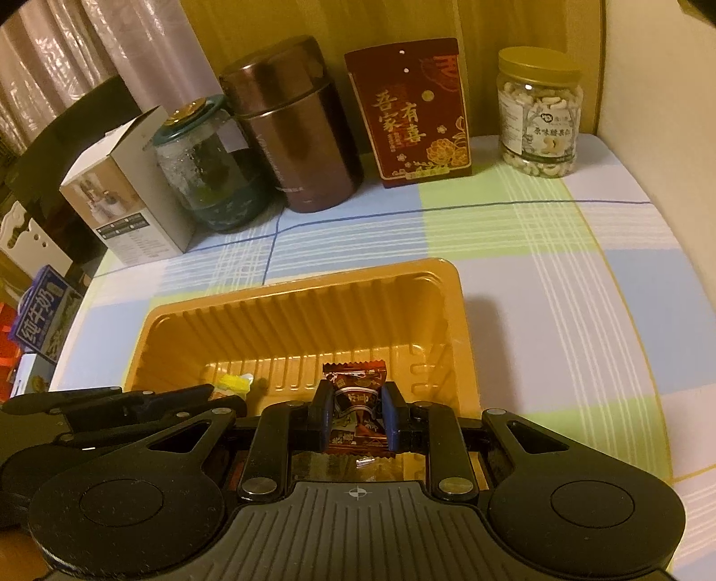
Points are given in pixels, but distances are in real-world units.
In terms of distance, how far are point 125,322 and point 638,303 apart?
57.4 centimetres

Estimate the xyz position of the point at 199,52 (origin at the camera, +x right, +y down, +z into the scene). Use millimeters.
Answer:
(-587, -955, 871)

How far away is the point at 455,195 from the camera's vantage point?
1.109ft

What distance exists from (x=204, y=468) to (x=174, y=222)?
41.8 centimetres

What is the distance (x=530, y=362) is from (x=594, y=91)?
0.40 meters

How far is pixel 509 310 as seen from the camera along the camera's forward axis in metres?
0.25

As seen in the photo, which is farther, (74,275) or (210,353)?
(74,275)

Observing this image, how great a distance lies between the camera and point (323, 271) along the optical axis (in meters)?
0.33

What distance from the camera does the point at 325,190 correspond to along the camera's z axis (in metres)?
0.36

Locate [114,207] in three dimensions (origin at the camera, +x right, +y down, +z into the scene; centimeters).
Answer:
(-30.8, -12.9, 33.0)

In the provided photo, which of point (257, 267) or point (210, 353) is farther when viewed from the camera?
point (257, 267)

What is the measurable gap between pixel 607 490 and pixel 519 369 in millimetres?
190

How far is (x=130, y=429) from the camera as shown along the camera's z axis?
115mm

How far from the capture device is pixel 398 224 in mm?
336

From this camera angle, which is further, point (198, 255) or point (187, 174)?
point (198, 255)

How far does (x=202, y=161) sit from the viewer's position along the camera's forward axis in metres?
0.32

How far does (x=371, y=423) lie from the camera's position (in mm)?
127

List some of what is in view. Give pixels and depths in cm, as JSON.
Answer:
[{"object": "brown candy", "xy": [356, 396], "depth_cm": 13.7}]
